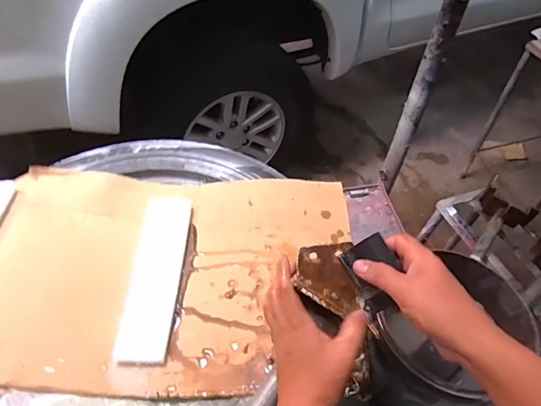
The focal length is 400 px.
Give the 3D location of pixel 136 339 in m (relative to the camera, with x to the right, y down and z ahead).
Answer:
(-0.196, 0.200, 0.584)

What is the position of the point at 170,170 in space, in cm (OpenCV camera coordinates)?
(-20.0, -6.5, 80.1)

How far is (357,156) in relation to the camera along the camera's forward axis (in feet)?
8.008

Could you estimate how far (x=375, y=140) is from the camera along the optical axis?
7.936 ft

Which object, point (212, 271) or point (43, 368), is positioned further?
point (212, 271)

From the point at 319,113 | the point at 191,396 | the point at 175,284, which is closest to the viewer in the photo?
the point at 191,396

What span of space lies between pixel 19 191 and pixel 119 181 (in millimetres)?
168

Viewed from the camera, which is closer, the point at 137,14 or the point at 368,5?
the point at 137,14

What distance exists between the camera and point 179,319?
0.611 m

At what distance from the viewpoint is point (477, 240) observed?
111.7cm

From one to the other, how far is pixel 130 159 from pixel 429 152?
1.902 meters

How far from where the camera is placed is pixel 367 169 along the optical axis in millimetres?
2177

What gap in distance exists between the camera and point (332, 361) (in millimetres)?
394

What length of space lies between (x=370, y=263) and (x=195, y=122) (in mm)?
1236

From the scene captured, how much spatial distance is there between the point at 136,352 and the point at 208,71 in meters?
1.100

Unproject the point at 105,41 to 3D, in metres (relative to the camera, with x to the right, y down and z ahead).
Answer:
(-0.490, -0.479, 1.179)

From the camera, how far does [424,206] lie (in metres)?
1.953

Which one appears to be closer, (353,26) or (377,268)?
(377,268)

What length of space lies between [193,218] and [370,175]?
1607 millimetres

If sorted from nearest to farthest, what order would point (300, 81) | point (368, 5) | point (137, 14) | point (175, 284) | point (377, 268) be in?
1. point (377, 268)
2. point (175, 284)
3. point (137, 14)
4. point (368, 5)
5. point (300, 81)

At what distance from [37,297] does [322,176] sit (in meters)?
1.586

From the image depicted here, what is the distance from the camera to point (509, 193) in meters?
2.027

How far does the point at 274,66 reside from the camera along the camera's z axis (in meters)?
1.549
